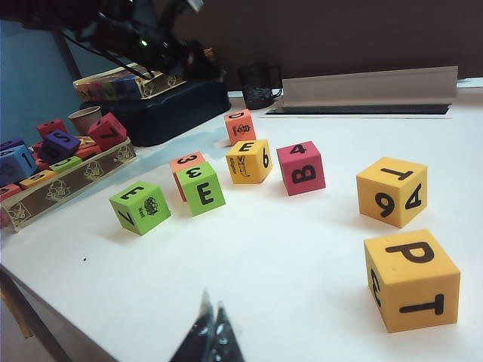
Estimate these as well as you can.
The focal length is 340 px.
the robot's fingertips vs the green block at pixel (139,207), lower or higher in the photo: lower
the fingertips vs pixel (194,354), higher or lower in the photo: higher
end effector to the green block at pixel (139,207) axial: 299 mm
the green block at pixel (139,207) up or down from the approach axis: down
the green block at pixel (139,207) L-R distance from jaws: 136 mm to the left
